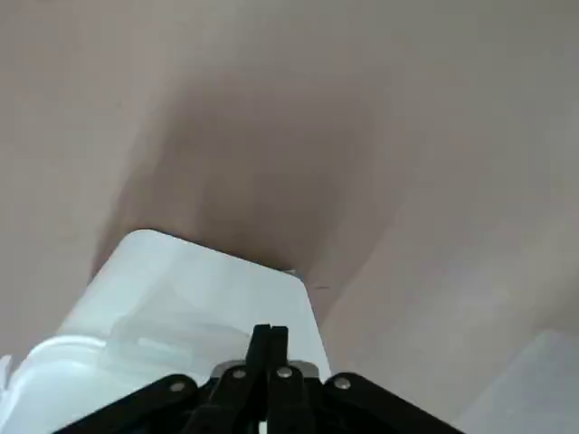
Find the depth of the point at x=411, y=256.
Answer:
0.261 meters
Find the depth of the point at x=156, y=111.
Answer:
0.196 meters
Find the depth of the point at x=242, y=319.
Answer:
0.182 meters
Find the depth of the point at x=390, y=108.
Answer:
0.206 meters
